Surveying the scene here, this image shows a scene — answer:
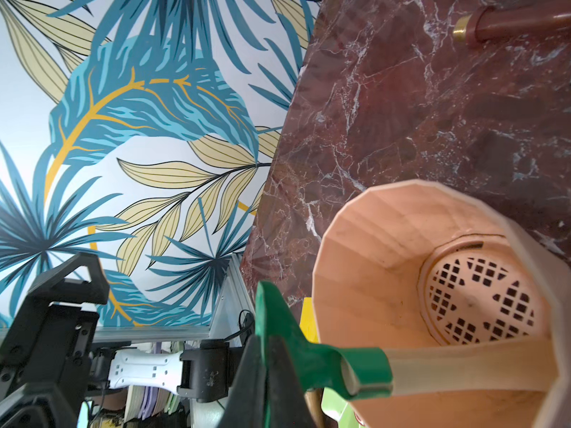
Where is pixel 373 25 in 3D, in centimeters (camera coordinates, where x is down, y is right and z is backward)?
(-25.8, 12.7, -36.2)

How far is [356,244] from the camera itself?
0.685ft

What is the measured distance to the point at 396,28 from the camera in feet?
1.071

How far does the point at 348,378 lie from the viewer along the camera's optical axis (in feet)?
0.367

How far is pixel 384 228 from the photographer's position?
206 millimetres

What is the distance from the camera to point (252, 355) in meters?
0.080

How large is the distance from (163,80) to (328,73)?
0.338 meters

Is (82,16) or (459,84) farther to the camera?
(82,16)

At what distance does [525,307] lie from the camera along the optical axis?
17.5 centimetres

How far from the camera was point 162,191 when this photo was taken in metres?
0.575

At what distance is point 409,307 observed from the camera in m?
0.228

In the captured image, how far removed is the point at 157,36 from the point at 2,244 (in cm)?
54.0

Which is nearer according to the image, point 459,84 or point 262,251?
point 459,84

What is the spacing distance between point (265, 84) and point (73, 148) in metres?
0.441

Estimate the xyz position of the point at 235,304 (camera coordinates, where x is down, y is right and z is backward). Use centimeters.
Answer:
(23.3, -14.0, -65.7)

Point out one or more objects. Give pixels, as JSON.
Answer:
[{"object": "wooden handle", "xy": [465, 373]}]

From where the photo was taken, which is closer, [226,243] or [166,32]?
[166,32]

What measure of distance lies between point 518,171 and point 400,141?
11.3 centimetres
